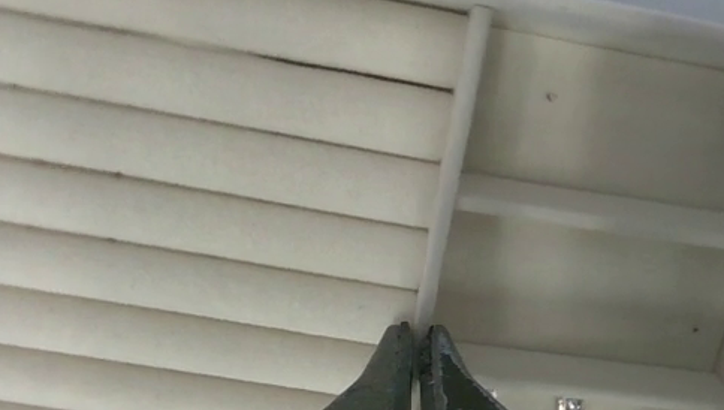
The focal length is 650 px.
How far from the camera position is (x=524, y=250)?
0.510 feet

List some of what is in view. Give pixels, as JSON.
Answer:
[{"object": "beige ring tray", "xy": [91, 204]}]

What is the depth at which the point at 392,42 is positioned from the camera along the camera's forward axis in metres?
0.144

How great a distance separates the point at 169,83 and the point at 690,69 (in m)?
0.117

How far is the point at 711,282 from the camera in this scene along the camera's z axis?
0.152 m

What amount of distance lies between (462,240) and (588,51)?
0.052 meters

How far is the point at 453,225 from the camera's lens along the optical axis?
15.6 cm

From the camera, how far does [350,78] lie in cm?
14.7

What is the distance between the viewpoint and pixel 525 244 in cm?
15.5

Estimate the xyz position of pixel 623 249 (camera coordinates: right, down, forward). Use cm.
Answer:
(6.4, 1.1, 15.3)

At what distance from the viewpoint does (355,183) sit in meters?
0.151

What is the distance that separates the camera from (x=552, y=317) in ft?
0.518

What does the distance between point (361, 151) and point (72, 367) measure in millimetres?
90

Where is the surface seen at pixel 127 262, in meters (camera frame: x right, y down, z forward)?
(-0.055, 0.014, 0.159)

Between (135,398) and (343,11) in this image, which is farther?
(135,398)

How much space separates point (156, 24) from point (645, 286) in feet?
0.422

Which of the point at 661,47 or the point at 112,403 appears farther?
the point at 112,403
